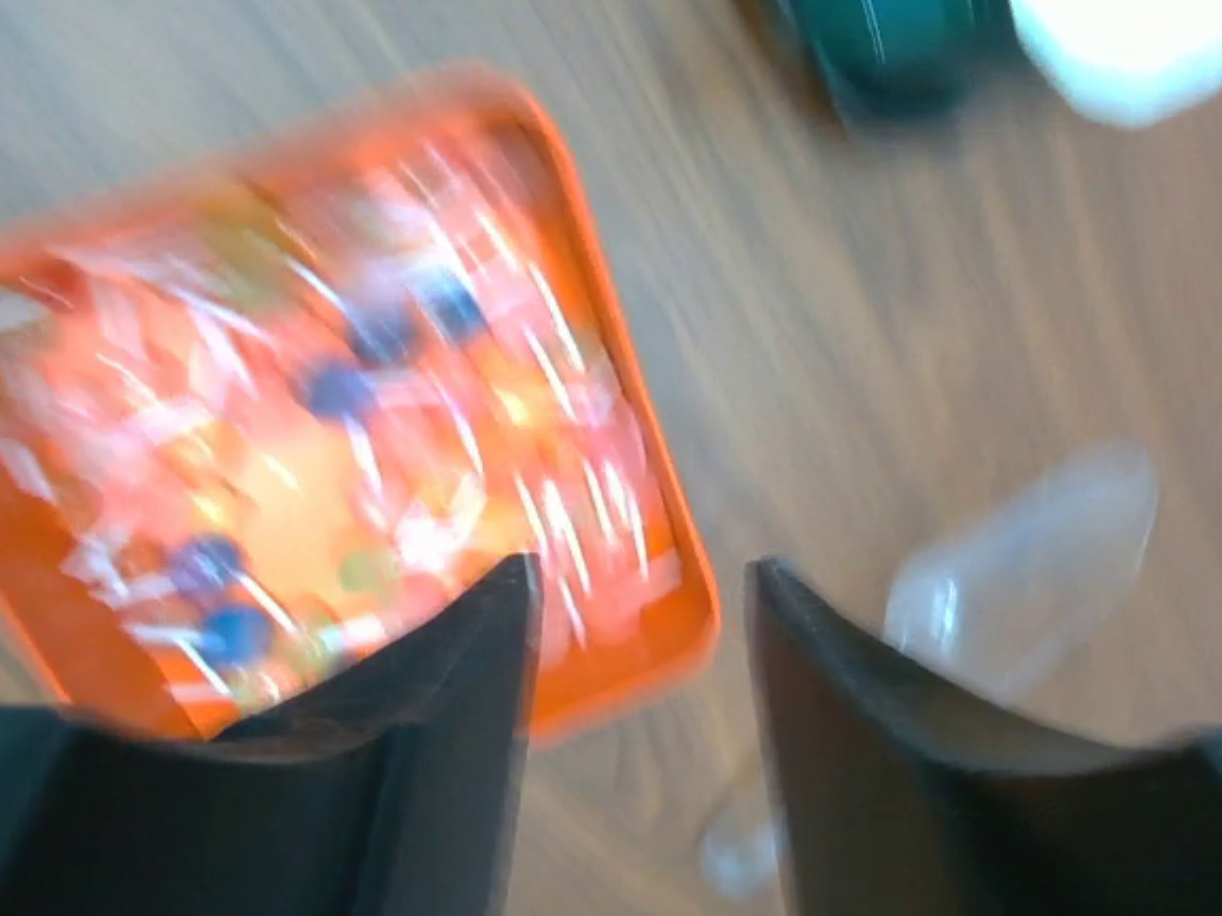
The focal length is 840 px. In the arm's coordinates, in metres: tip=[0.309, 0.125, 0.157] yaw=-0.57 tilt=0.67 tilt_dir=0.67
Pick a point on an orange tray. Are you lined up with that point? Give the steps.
Orange tray: pixel (15, 538)
Spot straight below the gripper: (540, 417)
Offset right in the picture ~ -0.163 m
Offset up in the picture ~ -0.031 m
Picture right, in the arm's axes = (cos(yaw), sin(yaw)) = (cos(-0.57), sin(-0.57)) = (0.842, -0.540)
Picture up, in the arm's axes = (-sin(yaw), cos(yaw)) = (0.540, 0.842)
Move = offset right * picture right + offset up * picture up = -0.163 * (0.842, -0.540) + (-0.031) * (0.540, 0.842) = (-0.154, 0.062) m
Target = tip + move = (0.309, 0.125) + (-0.154, 0.062) = (0.155, 0.187) m
Distance to move = sqrt((-0.154)**2 + 0.062**2) = 0.166 m
Lined up (within 0.02 m)? 0.166 >= 0.02, so no
